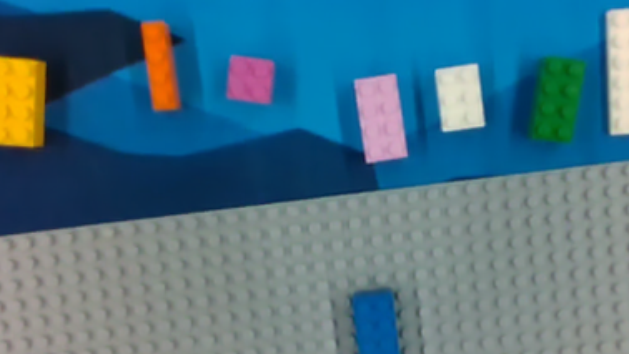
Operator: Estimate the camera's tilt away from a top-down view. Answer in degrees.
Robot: 6°.
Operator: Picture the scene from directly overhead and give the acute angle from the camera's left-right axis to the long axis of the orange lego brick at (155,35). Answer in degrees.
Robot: 85°.
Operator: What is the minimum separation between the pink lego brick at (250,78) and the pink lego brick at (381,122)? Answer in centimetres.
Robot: 3 cm.
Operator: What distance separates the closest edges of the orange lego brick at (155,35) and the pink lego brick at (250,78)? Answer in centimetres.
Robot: 2 cm.
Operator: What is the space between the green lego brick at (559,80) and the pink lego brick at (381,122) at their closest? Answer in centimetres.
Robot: 5 cm.
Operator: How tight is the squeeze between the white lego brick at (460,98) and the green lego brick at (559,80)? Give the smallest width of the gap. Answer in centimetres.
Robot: 2 cm.
